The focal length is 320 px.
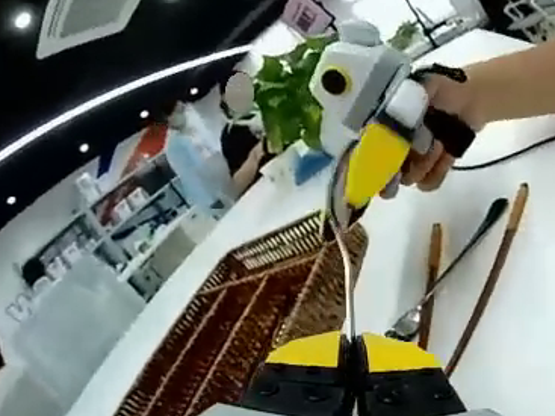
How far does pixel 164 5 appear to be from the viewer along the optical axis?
2.927m

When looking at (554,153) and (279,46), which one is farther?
(279,46)

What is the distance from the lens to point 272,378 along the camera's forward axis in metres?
0.078

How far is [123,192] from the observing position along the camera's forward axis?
483.6 centimetres

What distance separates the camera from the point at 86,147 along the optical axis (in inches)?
186.05

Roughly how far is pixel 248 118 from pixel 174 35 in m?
3.059

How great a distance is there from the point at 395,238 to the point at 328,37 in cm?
49.6

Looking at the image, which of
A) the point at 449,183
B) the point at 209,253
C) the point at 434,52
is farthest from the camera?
the point at 434,52

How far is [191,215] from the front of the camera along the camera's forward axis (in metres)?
3.124

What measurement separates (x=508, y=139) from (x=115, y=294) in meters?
1.075

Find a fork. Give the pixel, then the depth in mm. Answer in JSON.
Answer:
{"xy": [454, 266], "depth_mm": 225}

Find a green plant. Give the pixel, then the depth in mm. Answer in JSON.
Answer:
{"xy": [289, 80], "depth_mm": 672}

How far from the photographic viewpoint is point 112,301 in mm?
899

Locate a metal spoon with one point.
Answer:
(350, 286)

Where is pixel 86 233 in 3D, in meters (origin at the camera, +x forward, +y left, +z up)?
(4.383, 3.042, -0.461)

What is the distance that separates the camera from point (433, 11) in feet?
11.822

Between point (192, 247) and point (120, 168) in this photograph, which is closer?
point (192, 247)

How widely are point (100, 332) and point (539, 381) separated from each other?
1.041 meters

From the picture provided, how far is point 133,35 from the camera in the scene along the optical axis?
308.6 cm

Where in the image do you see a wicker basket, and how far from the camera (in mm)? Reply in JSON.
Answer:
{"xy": [232, 309], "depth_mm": 395}

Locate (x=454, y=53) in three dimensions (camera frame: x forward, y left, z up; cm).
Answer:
(98.6, -65.9, 59.7)
